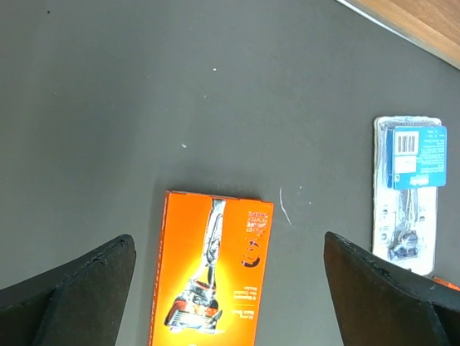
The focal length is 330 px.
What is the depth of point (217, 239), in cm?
29.1
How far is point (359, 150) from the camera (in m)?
0.361
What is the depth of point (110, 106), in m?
0.271
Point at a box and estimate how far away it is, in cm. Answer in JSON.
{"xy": [215, 237], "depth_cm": 29.0}
